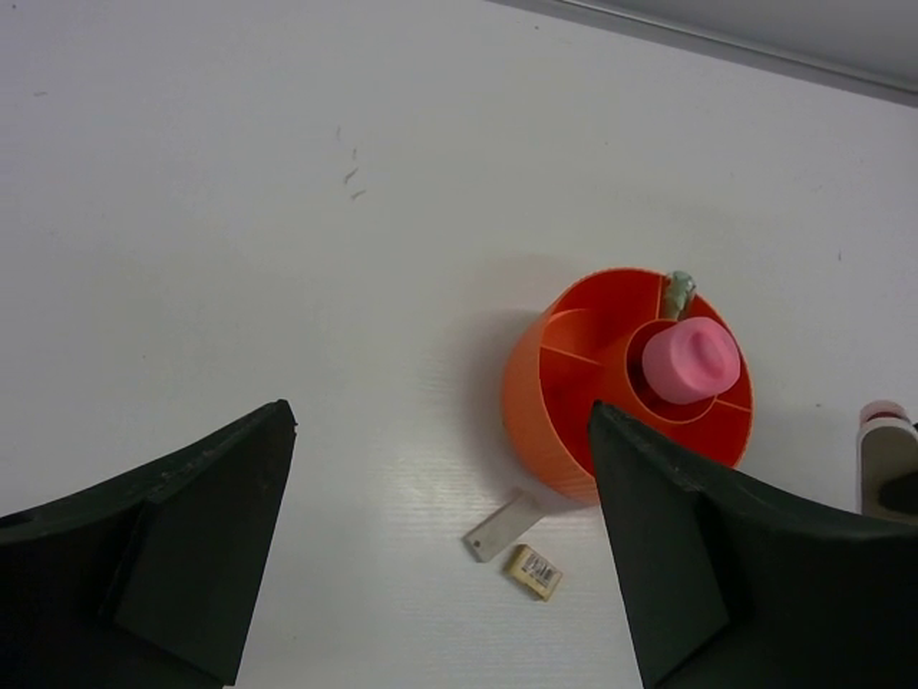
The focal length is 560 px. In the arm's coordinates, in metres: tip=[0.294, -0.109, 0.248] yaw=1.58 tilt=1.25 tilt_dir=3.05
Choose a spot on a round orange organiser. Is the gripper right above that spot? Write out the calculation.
Round orange organiser: pixel (562, 391)
Where the gripper would land: (351, 500)
Gap right in the image ≈ 0.128 m
Gap up in the image ≈ 0.067 m
Image right, in the arm's axes = (cos(yaw), sin(yaw)) = (cos(1.58), sin(1.58)) = (-0.009, 1.000)
Image up, in the arm's axes = (-sin(yaw), cos(yaw)) = (-1.000, -0.009)
Move = gap right × image right + gap up × image up = 0.128 × (-0.009, 1.000) + 0.067 × (-1.000, -0.009) = (-0.068, 0.127) m
Goal = tip + move = (0.294, -0.109) + (-0.068, 0.127) = (0.226, 0.018) m
Length of the move = √((-0.068)² + 0.127²) = 0.144 m
Lined up (within 0.02 m)? 0.144 ≥ 0.02, so no
